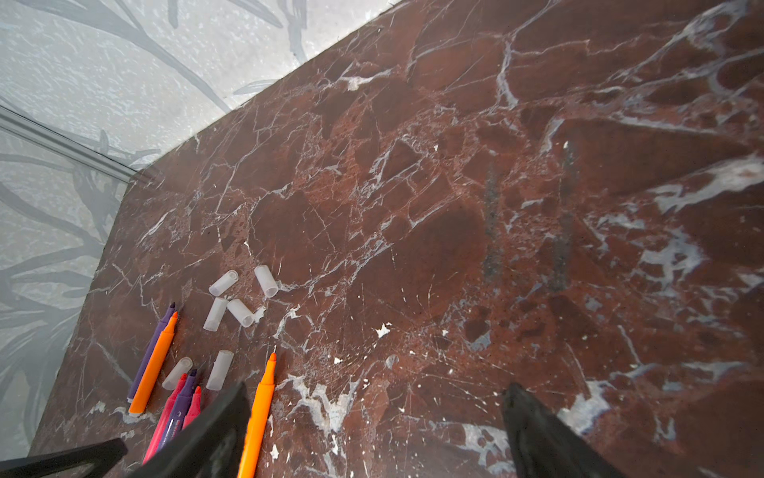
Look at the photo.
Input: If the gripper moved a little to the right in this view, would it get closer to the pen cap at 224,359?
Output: No.
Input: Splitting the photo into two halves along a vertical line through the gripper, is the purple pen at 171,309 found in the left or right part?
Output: Left.
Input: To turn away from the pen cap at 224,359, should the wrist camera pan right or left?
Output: Right.
